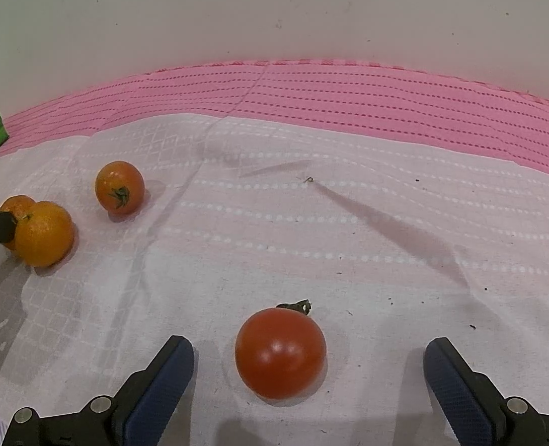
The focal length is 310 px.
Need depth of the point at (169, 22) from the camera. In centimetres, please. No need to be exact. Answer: 30 centimetres
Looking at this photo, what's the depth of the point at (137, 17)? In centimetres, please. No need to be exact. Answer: 30 centimetres
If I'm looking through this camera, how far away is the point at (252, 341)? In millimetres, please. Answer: 90 millimetres
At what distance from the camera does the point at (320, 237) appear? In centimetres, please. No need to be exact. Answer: 14 centimetres
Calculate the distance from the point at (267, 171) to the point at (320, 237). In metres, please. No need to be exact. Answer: 0.05 metres
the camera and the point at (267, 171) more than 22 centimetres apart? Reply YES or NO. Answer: NO
